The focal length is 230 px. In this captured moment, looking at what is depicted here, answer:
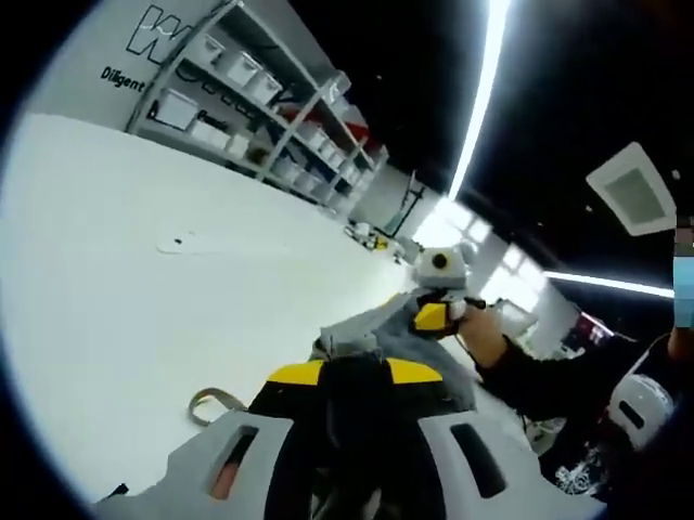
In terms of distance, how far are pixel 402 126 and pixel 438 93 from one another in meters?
1.64

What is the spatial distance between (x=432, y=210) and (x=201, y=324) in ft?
20.36

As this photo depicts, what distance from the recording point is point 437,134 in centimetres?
360.8

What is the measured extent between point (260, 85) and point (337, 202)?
10.571ft

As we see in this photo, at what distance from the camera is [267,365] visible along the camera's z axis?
0.16 metres

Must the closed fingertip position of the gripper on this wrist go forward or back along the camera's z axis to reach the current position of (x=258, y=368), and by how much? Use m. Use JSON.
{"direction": "forward", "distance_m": 0.024}

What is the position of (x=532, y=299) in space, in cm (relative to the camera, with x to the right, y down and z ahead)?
(497.1, 110.2, 476.4)

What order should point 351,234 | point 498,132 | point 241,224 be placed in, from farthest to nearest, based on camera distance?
1. point 498,132
2. point 351,234
3. point 241,224

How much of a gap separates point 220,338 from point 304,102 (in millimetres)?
3176

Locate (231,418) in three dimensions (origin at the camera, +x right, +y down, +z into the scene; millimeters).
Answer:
(-42, 56, 58)

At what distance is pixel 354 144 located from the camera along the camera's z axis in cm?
335.2

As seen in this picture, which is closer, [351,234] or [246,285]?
[246,285]

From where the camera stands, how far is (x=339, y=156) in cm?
332.2

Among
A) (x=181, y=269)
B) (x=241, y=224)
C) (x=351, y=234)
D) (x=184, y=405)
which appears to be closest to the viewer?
(x=184, y=405)

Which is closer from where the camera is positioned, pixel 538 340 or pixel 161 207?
pixel 161 207

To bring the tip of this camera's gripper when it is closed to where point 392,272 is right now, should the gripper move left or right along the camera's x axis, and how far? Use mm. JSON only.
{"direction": "right", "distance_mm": 177}

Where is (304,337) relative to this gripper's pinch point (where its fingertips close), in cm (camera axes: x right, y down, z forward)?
(-4.5, 2.9, 9.8)

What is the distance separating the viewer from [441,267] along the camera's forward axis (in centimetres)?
34.2

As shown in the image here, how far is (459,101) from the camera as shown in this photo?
92.89 inches

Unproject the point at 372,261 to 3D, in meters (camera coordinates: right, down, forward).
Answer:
(0.083, 0.009, 0.900)

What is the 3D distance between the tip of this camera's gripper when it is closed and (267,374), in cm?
7.4

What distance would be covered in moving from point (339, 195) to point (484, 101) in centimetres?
330.0

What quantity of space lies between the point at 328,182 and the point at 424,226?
298.3 cm

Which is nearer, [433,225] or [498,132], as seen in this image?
[498,132]

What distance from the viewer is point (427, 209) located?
5796 mm

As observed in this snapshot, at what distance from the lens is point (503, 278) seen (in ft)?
16.77

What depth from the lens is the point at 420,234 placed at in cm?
581.5
